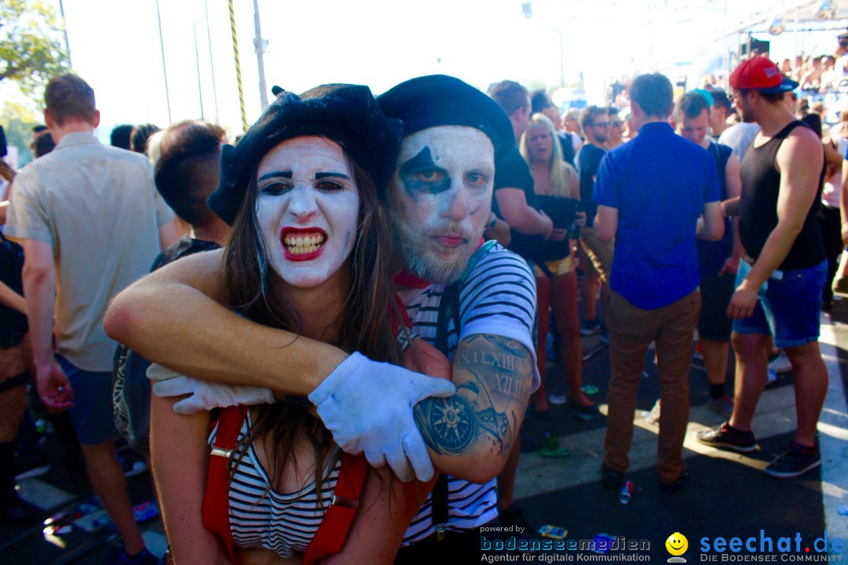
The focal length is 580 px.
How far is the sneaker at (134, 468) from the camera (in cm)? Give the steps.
Opposite edges: (121, 466), (146, 466)
Real span across the line of sight ~ 17.7 cm
Apparent span = 146 - 121 = 25 px
Distance = focal length * real span / apparent span = 580 * 17.7 / 25 = 410.6 cm
